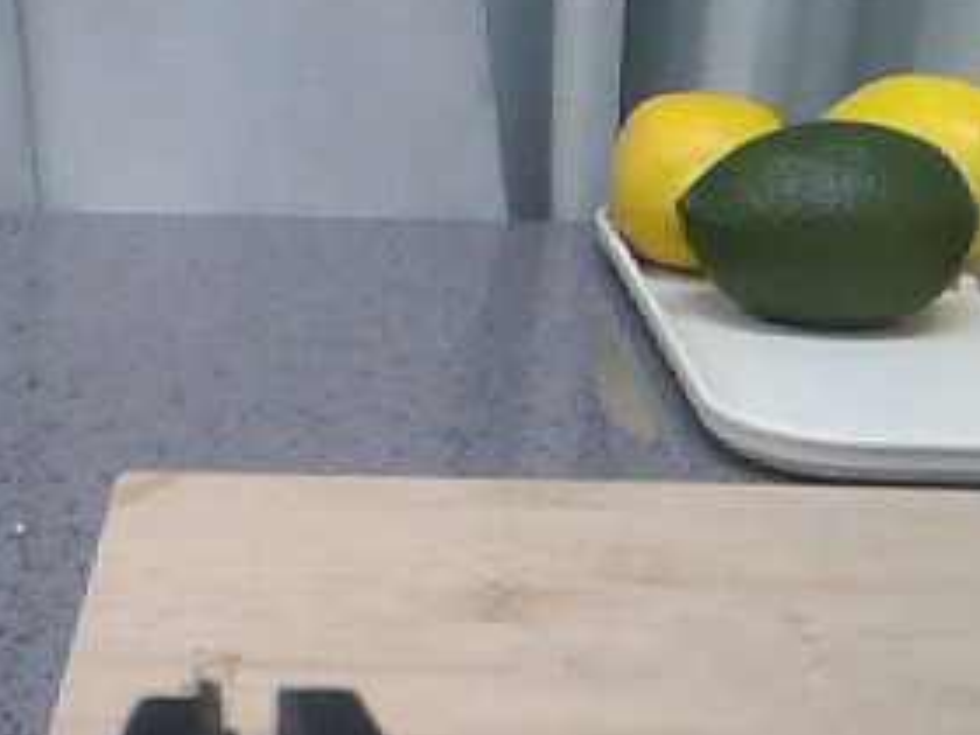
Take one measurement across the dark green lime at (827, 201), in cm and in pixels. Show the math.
Real span ≈ 6.1 cm
Edges: (827, 124), (827, 323)
Span in pixels = 323 - 124 = 199 px
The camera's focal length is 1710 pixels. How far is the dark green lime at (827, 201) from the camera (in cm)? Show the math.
Distance from the camera = focal length · real span / span in pixels = 1710 · 6.1 / 199 = 52.4 cm
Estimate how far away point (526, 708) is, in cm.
29.2
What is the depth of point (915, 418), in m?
0.471
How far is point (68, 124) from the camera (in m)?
0.684
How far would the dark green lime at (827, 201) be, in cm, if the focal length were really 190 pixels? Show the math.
Distance from the camera = focal length · real span / span in pixels = 190 · 6.1 / 199 = 5.8 cm
